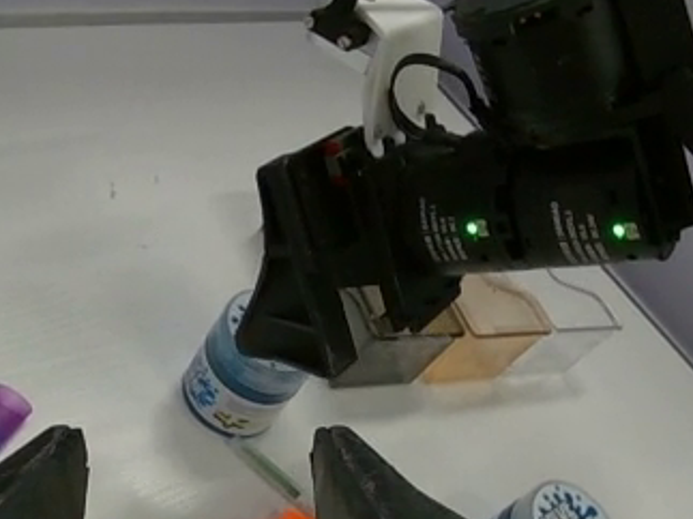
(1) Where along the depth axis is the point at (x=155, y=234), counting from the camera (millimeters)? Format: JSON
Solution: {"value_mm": 591}
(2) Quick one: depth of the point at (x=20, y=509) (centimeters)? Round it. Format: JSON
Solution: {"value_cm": 10}
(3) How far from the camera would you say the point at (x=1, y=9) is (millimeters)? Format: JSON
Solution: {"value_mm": 685}
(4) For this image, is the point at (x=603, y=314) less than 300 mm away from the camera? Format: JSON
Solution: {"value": false}
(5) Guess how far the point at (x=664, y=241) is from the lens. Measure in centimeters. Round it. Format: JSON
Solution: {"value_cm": 33}
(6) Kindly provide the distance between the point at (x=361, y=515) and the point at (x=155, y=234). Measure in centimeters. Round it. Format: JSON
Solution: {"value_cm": 51}
